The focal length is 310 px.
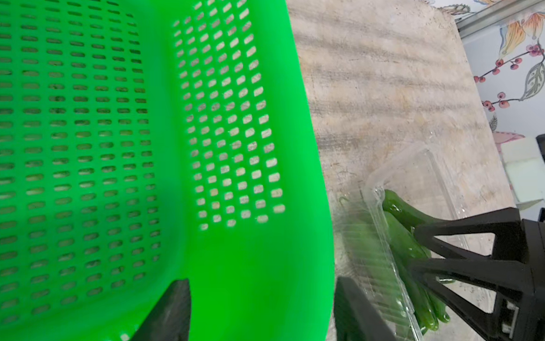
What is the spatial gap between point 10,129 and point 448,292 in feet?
0.977

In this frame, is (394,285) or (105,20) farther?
(394,285)

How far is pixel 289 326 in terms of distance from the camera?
0.143m

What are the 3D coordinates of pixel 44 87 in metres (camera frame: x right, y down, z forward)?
(-0.126, -0.043, 0.166)

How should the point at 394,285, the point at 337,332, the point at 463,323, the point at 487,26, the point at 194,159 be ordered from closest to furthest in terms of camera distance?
the point at 337,332, the point at 194,159, the point at 394,285, the point at 463,323, the point at 487,26

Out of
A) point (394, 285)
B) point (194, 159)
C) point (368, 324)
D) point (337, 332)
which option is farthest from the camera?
point (394, 285)

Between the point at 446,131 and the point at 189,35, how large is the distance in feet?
1.486

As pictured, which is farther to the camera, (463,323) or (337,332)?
(463,323)

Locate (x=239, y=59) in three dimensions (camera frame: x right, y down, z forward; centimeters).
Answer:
(-1.9, -5.9, 17.1)

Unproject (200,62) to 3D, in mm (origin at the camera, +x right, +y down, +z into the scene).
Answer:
(-46, -65, 191)

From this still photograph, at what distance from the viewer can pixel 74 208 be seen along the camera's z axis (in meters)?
0.170

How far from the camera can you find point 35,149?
0.164 metres

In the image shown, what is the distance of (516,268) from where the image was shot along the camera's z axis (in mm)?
217

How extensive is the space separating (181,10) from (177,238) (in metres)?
0.140

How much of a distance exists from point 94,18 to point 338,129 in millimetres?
238

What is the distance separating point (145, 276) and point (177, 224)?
0.104 ft

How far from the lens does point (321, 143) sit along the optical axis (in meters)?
0.311

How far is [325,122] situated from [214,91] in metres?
0.162

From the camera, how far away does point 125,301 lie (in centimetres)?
18.0

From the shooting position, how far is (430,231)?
26.7 centimetres

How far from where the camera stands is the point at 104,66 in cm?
18.7

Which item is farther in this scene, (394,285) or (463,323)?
(463,323)

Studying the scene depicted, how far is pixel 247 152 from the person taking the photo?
0.173m
